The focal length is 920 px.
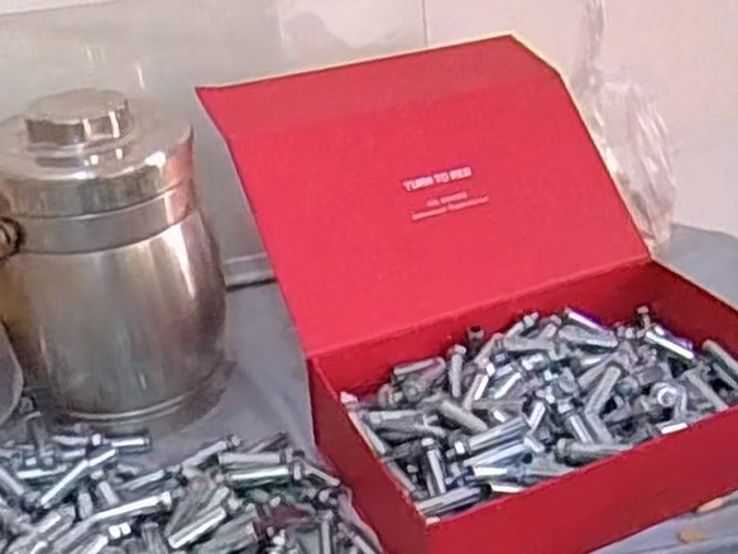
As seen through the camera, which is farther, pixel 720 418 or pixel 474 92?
pixel 474 92

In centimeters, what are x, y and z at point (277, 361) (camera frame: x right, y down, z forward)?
(-7.7, 7.1, 77.8)

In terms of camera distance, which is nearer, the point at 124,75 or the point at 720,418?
the point at 720,418

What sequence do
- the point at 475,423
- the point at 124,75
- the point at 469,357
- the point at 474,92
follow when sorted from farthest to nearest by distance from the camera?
the point at 124,75, the point at 474,92, the point at 469,357, the point at 475,423

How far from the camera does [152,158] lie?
0.631m

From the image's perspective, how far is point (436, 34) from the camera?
2.791 ft

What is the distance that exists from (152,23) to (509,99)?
351mm

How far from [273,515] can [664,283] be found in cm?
35.6

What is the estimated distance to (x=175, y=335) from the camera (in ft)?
2.247

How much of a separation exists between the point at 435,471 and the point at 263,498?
0.122 m

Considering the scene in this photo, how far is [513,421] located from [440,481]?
0.059 m

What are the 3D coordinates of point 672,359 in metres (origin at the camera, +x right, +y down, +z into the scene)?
(0.227, 0.062, 0.684)

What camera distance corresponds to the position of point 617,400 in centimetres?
61.2

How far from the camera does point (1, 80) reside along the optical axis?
76.8 centimetres

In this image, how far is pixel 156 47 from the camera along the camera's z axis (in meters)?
0.892

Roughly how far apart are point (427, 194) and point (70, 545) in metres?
0.354

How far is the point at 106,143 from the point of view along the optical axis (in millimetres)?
628

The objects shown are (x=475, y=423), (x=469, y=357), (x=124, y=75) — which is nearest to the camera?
(x=475, y=423)

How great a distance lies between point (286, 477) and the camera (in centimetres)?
62.6

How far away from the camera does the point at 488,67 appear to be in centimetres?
82.0

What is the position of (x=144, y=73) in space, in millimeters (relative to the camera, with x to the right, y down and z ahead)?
(-218, -198, 905)

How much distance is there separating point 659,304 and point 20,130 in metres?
0.497
